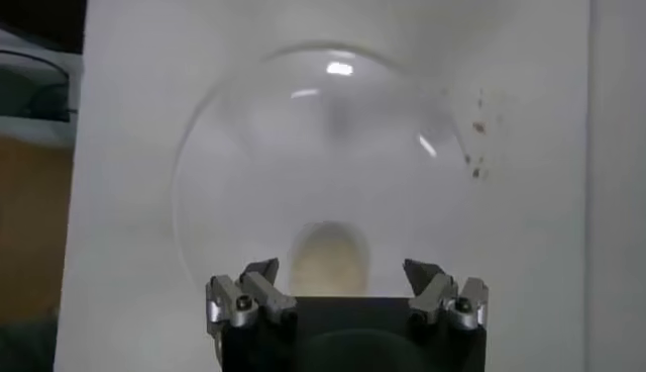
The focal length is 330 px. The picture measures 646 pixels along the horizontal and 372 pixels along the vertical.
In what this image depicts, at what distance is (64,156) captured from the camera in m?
1.013

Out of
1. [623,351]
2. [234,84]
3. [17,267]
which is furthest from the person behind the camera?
[17,267]

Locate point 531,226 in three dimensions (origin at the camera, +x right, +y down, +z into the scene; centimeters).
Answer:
(24.9, 4.8, 39.9)

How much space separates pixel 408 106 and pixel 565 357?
36.1 centimetres

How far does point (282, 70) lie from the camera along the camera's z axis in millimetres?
338

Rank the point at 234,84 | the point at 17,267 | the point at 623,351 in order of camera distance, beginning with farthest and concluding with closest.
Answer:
the point at 17,267, the point at 623,351, the point at 234,84

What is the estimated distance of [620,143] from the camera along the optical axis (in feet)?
1.266

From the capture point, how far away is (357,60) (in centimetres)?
34.7

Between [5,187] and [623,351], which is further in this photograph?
[5,187]

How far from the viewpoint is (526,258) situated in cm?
39.7

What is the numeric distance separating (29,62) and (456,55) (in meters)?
0.950

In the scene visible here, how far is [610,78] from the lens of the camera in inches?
15.82

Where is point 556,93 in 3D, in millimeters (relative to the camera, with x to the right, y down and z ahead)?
(286, -117, 408)

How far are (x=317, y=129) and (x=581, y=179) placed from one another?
33.7 centimetres

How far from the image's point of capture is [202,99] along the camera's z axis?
1.160ft

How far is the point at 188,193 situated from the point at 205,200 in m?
0.018

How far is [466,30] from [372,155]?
0.632 ft

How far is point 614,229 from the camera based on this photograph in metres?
0.388

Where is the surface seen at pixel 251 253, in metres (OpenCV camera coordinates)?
(-0.080, 0.070, 0.354)

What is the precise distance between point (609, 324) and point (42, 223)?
135.2cm

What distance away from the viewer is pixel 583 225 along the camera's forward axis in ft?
1.339

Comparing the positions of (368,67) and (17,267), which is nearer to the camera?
(368,67)

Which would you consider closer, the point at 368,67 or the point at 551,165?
the point at 368,67
